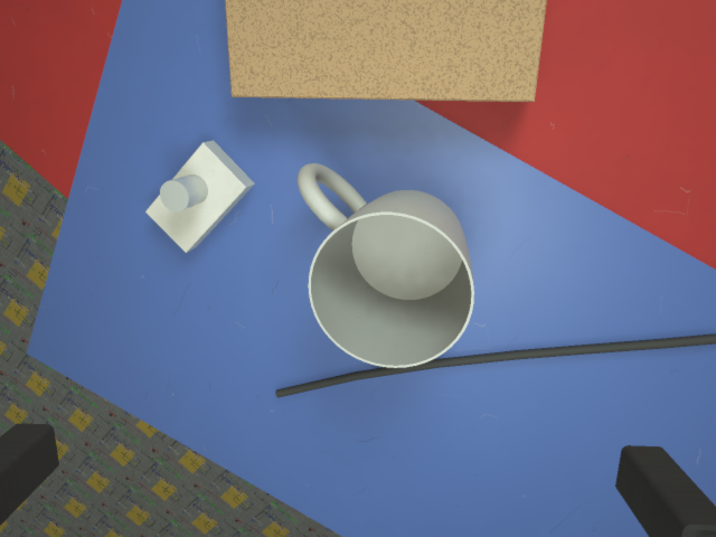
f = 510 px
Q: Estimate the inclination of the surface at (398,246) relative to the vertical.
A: 90 deg
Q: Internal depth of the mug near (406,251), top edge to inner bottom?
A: 79 mm
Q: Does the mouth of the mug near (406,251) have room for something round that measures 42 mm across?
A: yes
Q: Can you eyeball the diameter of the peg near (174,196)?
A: 19 mm
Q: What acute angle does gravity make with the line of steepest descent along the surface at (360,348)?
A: 1 deg
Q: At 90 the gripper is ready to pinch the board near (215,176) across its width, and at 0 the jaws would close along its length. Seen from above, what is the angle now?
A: 45 deg
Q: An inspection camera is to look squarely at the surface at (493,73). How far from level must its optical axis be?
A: 90 deg
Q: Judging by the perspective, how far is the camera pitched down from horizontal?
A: 68 deg
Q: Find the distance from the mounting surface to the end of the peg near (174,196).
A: 25 mm
